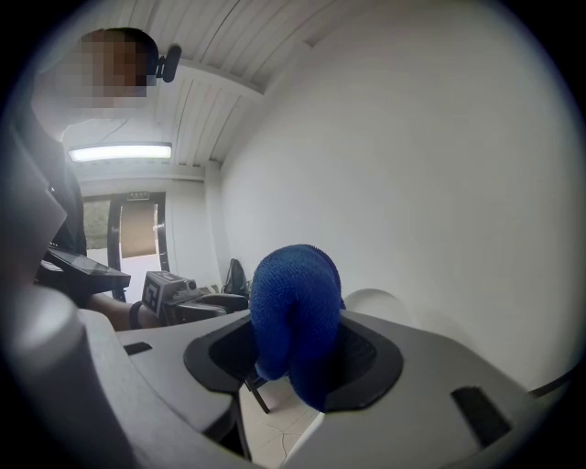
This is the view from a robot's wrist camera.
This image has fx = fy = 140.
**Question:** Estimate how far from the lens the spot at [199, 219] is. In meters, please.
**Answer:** 1.761 m.

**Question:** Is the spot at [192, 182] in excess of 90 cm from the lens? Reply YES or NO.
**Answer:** YES.

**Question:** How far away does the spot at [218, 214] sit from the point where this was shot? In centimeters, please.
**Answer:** 171.8 cm.

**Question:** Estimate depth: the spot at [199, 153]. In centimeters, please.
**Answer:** 156.9 cm.

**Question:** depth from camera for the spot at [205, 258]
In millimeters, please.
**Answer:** 1681 mm.

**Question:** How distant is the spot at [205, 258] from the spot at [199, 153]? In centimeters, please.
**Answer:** 148.9 cm.

